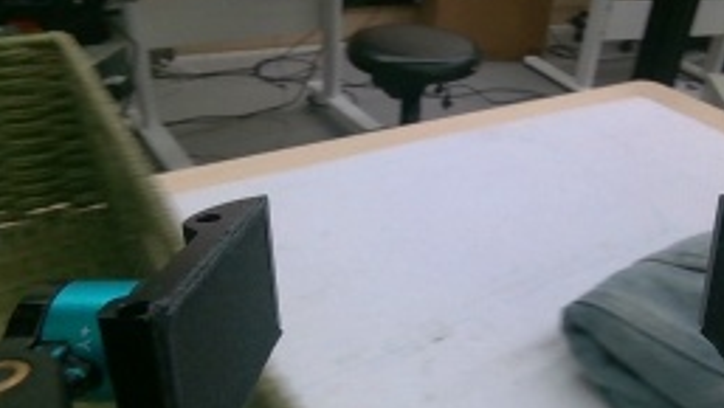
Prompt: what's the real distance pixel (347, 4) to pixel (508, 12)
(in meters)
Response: 0.697 meters

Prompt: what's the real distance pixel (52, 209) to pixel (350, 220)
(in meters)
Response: 0.183 meters

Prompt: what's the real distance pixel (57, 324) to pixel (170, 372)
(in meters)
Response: 0.020 meters

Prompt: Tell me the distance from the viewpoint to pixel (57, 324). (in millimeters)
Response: 82 millimeters

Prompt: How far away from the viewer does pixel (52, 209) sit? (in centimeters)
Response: 39.9 centimeters

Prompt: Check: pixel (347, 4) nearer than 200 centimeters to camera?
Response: nope

